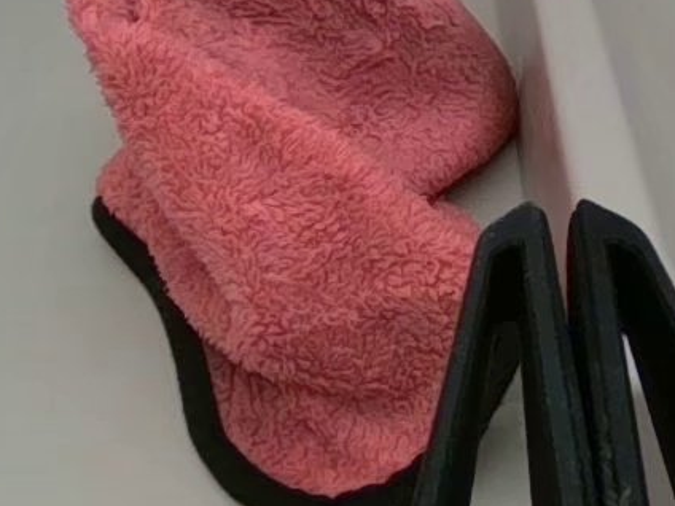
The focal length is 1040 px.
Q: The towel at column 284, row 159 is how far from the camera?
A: Measured from the camera, the towel at column 284, row 159 is 0.20 m away.
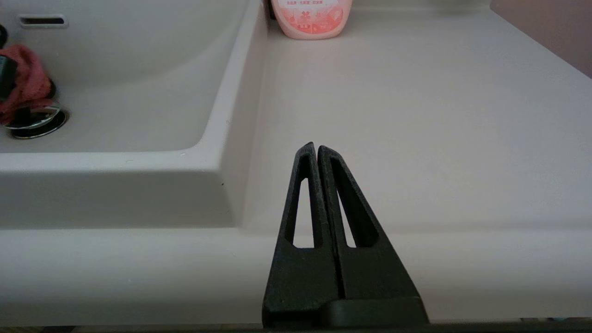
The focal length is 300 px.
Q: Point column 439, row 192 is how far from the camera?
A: Measured from the camera, point column 439, row 192 is 0.23 m away.
